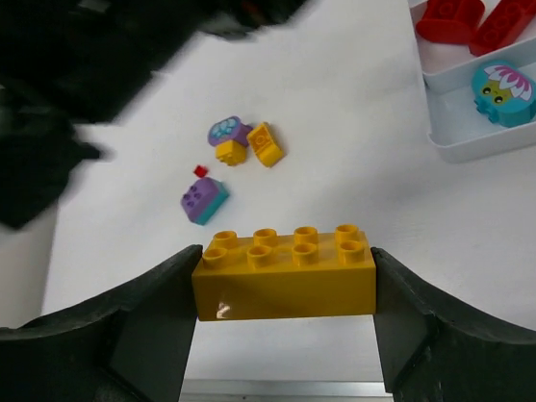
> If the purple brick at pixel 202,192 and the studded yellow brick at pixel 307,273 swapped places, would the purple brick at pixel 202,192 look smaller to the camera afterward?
No.
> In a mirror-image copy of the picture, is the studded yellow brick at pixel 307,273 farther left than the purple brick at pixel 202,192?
Yes.
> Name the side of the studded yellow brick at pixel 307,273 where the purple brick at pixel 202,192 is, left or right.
Left.
